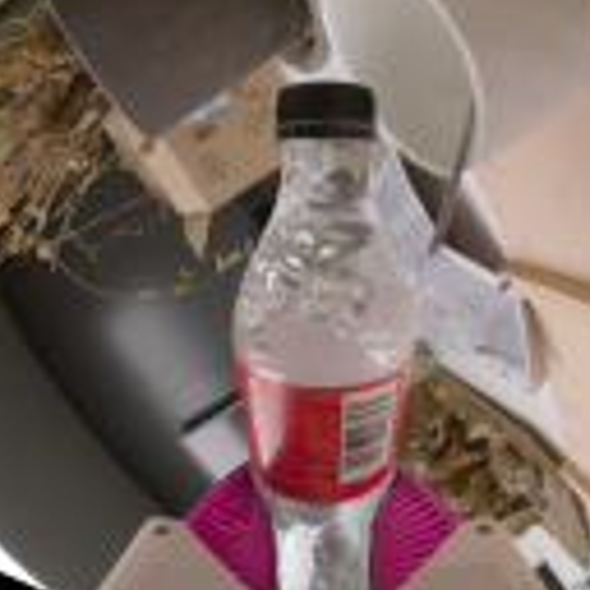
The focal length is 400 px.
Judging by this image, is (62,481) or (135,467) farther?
(135,467)

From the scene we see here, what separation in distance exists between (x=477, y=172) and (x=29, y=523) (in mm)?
2241

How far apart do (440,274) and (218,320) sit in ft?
6.733

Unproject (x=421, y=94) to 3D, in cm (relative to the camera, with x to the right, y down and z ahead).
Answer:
(5.1, -8.4, 14.6)

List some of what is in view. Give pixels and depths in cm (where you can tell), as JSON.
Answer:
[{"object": "white cup-like vessel", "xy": [430, 34], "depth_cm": 13.6}, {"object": "plastic water bottle", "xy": [324, 348]}, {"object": "dark grey container", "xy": [177, 11], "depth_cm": 21.8}]

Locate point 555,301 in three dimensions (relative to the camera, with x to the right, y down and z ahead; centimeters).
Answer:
(17.2, 0.3, 22.7)

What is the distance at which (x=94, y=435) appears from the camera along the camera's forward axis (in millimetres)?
2460

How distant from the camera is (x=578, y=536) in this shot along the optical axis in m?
0.359

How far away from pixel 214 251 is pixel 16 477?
172.7 cm

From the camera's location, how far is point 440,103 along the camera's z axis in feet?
0.474

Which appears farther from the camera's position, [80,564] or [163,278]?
[163,278]

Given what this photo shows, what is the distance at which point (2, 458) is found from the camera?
5.021ft

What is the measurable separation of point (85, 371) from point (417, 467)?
2.442 meters

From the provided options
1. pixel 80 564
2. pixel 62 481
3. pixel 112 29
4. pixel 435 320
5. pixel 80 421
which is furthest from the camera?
pixel 80 421

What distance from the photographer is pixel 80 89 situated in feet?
0.922

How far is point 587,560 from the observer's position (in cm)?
36.5

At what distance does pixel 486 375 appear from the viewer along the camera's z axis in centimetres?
52.1

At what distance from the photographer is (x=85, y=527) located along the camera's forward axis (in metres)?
1.768
